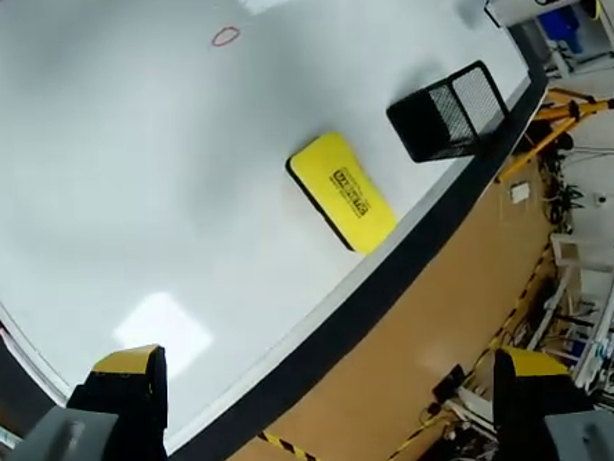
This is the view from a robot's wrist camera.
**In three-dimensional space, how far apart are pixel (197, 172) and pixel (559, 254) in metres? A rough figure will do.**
2.73 metres

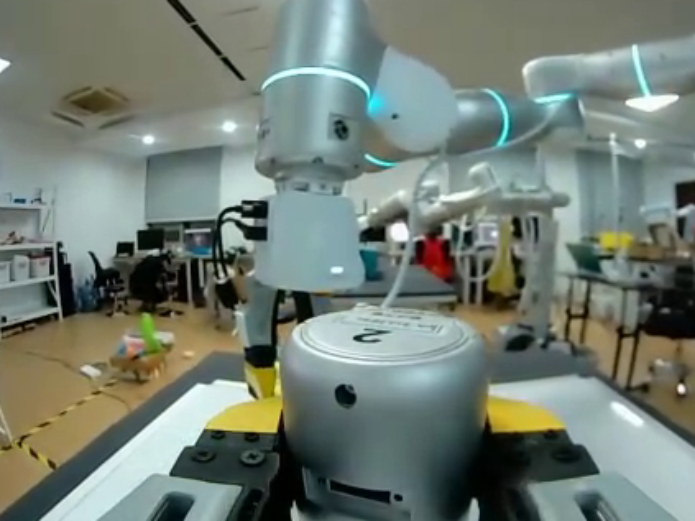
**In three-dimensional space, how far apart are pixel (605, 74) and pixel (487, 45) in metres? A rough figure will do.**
2.69 metres

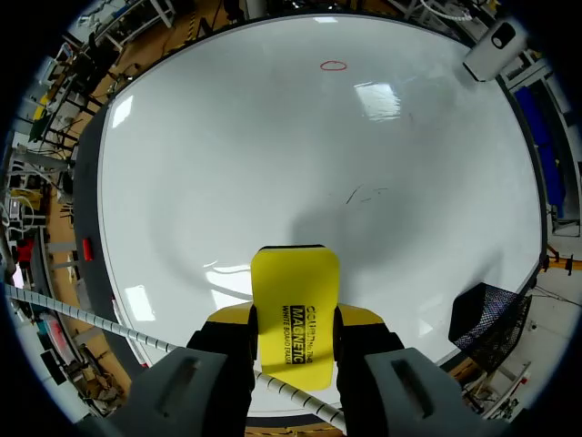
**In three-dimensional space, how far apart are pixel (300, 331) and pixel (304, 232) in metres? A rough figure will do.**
0.09 metres

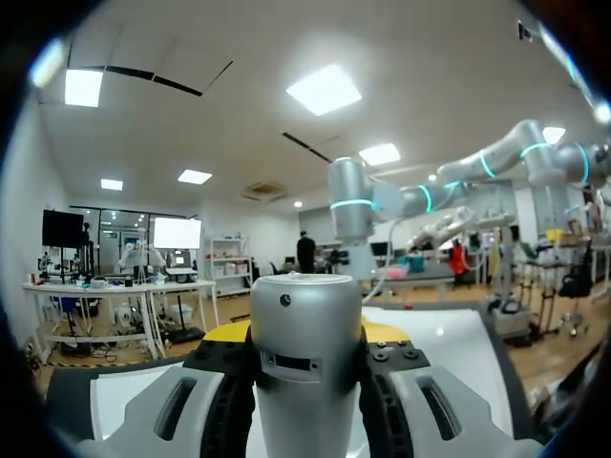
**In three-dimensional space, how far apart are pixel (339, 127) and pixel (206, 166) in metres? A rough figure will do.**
2.38 metres

